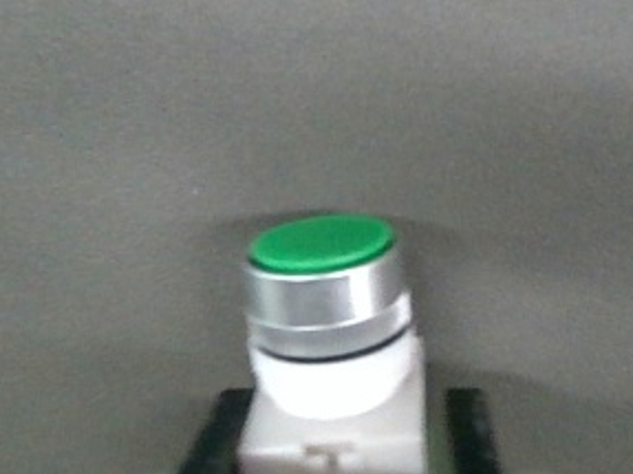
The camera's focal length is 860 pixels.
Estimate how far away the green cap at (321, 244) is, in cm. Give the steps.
Actual size ≈ 2.4 cm
Edge pixels: (249, 259), (390, 231)
Size in pixels = √((390 − 249)² + (259 − 231)²) = 144 px
Distance = focal length × actual size ÷ size in pixels = 860 × 2.4 ÷ 144 = 14.3 cm
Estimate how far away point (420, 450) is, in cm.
13.7
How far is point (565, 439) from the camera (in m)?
0.173
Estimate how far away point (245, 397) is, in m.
0.157
